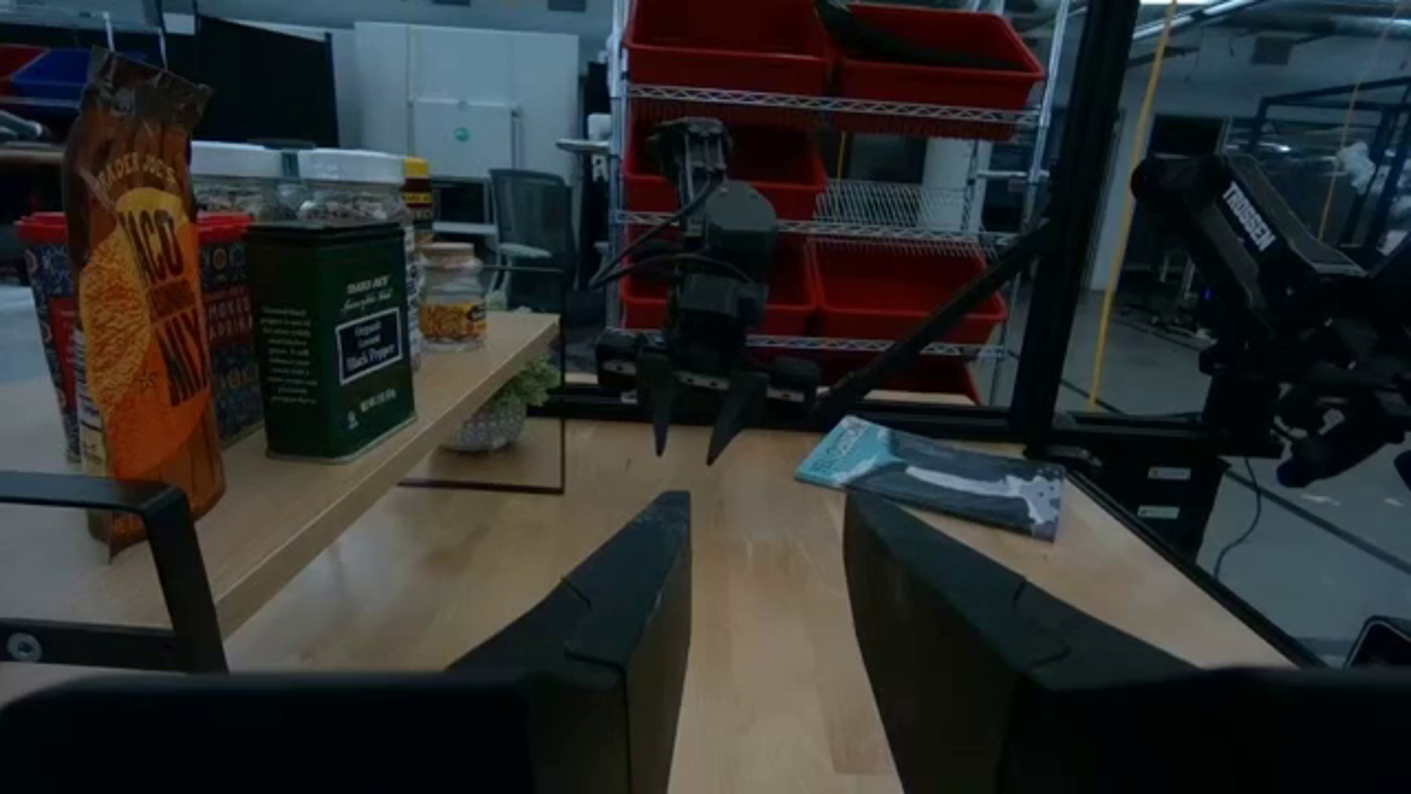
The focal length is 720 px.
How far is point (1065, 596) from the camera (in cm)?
46.9
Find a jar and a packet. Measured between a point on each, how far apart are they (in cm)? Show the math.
Jar: at (453, 301), depth ≈ 40.4 cm
Packet: at (148, 437), depth ≈ 18.9 cm
Difference across the image ≈ 6.8 cm
Depth difference = 40.4 - 18.9 = 21.5 cm
Straight-line distance = √(difference across the image² + depth difference²) = √(6.8² + 21.5²) = 22.5 cm
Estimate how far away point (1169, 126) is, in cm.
439.2
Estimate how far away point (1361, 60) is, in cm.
423.1
